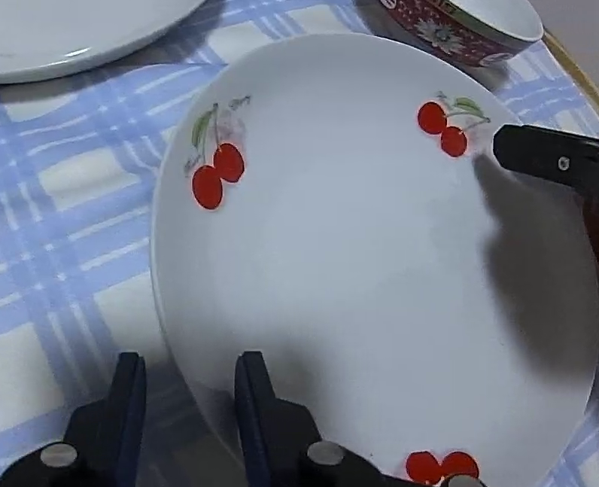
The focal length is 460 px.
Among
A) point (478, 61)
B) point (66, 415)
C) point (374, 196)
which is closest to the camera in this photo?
point (66, 415)

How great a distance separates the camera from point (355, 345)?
16.0cm

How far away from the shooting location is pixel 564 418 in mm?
150

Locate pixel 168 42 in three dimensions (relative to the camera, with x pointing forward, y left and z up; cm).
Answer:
(19.8, 5.8, 9.5)

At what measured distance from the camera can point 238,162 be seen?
0.16 m

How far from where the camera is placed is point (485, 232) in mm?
198

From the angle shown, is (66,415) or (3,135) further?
(3,135)

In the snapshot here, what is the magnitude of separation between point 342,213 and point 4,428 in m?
0.14

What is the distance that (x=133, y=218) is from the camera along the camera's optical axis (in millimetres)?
140

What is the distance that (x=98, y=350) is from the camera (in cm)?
12.6

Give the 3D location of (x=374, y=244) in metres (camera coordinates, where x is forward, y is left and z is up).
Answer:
(0.179, -0.029, 0.000)

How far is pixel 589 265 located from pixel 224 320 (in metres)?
0.16

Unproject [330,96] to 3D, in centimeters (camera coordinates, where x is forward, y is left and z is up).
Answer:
(18.9, -1.5, 6.1)

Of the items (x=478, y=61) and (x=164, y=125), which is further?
(x=478, y=61)

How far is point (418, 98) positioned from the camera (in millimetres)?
203

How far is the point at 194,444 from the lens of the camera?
12.9cm

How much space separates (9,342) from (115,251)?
4.4cm

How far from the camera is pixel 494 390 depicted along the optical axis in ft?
0.54

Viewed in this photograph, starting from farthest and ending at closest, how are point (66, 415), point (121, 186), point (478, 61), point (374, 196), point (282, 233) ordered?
1. point (478, 61)
2. point (374, 196)
3. point (282, 233)
4. point (121, 186)
5. point (66, 415)

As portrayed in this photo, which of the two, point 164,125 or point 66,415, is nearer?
point 66,415

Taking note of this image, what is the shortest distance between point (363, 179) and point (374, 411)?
0.296 ft

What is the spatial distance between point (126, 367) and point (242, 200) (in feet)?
0.26

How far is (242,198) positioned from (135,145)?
0.147 feet
